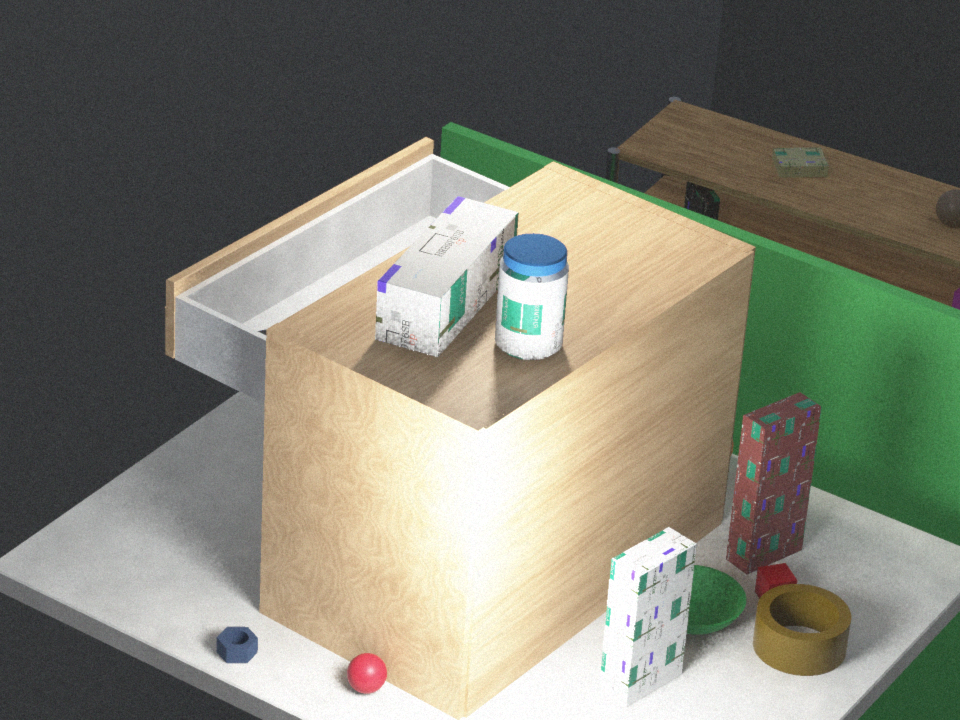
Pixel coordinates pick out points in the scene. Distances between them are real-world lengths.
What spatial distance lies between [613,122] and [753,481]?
2.937 meters

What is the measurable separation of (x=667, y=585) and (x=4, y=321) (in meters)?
2.547

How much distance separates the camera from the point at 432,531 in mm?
3231

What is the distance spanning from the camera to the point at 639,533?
11.464ft

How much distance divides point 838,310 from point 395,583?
0.796m

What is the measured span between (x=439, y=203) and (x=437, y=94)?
277.0cm

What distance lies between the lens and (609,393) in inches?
130.45

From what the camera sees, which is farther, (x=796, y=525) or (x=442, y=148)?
(x=442, y=148)

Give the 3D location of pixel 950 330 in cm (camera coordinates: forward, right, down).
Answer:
(374.3, 55.8, -3.5)

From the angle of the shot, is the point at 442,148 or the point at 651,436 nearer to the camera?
the point at 651,436

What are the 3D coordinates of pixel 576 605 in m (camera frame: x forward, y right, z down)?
(3.437, 0.105, 0.267)

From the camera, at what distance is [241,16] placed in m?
6.691

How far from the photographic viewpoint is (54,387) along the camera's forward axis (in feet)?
17.865

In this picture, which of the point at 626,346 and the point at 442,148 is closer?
the point at 626,346

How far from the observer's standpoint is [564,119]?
20.940 feet

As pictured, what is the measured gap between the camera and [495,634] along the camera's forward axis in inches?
130.36

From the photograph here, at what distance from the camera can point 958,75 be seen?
5557 mm
